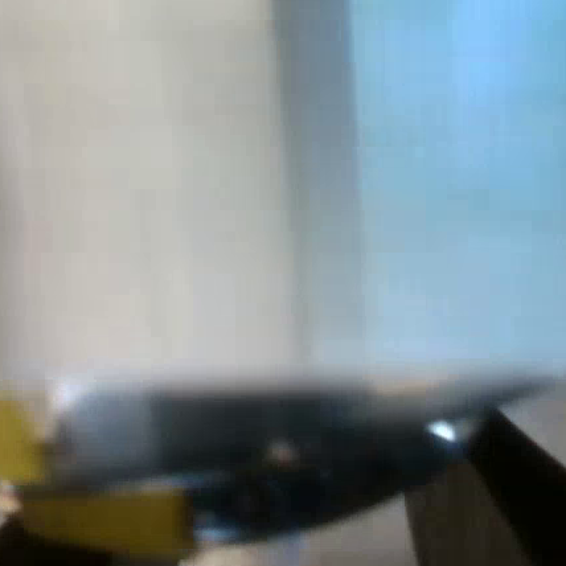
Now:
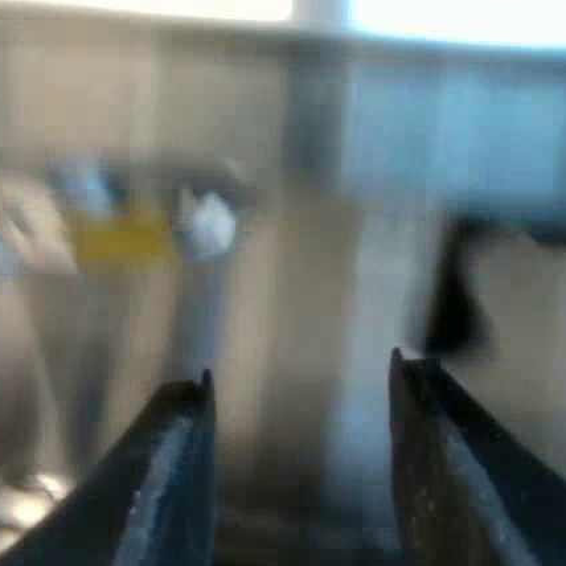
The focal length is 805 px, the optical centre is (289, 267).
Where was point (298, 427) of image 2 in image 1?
out of view
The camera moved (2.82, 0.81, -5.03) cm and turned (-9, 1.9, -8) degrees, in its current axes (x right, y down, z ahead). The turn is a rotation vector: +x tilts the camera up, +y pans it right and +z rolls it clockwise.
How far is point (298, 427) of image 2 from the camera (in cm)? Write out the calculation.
Match in image 1: out of view, so can't triangulate
Depth ~ 28.1 cm
